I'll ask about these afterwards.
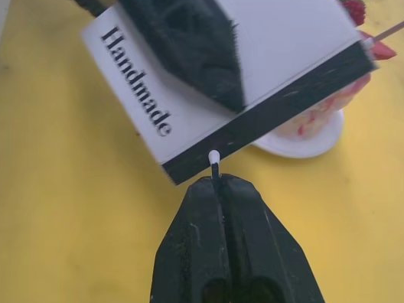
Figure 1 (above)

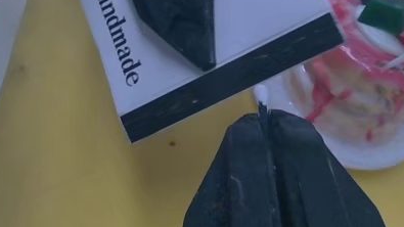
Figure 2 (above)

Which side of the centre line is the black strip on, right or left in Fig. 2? right
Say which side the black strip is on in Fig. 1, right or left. right
